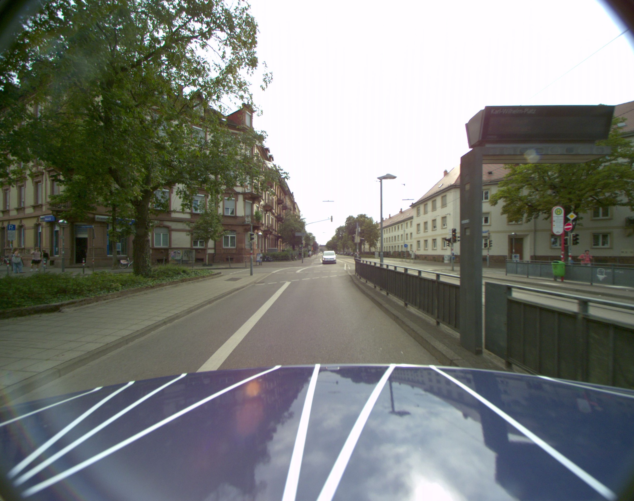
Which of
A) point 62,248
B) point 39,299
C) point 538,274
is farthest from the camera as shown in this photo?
point 62,248

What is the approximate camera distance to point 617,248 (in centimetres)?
2271

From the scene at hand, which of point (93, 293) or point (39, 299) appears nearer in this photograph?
point (39, 299)

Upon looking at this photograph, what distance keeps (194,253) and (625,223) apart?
144 feet

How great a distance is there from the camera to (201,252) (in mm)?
24211

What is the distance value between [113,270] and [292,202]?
55267 millimetres

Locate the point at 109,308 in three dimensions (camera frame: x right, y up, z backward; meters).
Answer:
(-5.80, -1.53, -6.18)

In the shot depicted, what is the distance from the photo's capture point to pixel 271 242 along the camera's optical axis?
37822mm

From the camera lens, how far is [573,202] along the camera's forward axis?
19.7 m

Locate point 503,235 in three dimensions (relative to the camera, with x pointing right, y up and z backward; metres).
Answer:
(22.89, 2.13, -27.59)

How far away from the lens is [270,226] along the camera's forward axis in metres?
33.4

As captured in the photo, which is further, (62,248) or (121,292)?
(62,248)

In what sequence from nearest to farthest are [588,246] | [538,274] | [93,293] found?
[93,293], [538,274], [588,246]

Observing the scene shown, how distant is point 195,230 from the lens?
20.3m

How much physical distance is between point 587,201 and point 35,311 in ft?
109

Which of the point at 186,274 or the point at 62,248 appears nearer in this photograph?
the point at 186,274

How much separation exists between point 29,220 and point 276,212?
97.2ft

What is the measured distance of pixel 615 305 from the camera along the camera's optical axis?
263 inches

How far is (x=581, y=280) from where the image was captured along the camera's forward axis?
9990mm

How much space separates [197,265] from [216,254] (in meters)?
2.54

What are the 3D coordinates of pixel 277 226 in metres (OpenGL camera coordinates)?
(-8.12, 5.24, -44.11)

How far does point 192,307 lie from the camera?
6.71 meters

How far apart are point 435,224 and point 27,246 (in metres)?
47.3
